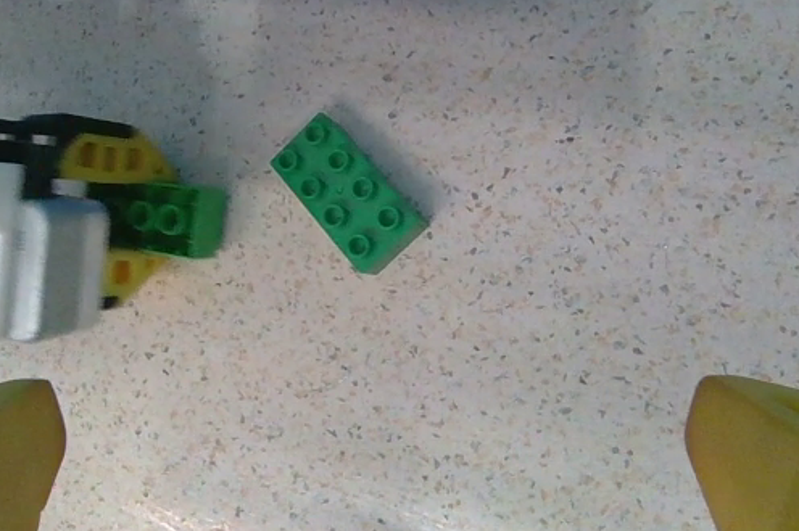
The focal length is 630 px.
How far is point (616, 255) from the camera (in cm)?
23.5
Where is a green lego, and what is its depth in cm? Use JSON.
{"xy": [348, 195], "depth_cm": 25.6}
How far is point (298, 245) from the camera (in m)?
0.280
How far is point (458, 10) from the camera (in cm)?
27.4
